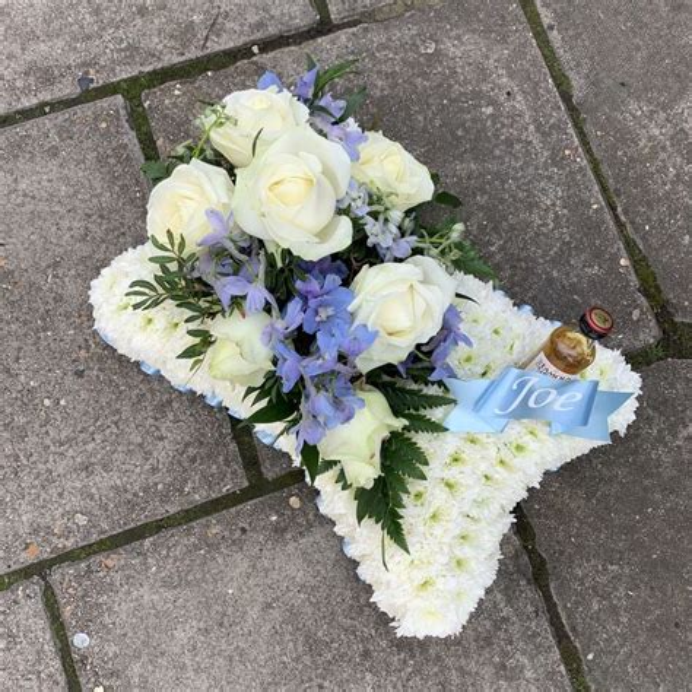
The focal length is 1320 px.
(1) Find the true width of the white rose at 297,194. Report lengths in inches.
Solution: 3.5 in
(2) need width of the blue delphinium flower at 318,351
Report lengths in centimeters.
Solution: 7.5 cm
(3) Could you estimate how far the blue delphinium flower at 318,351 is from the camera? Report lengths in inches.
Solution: 37.0 in
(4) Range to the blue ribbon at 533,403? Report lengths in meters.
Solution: 1.037 m
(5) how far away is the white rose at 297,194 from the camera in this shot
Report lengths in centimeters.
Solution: 89.7 cm
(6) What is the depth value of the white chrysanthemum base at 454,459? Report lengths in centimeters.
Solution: 105.0 cm
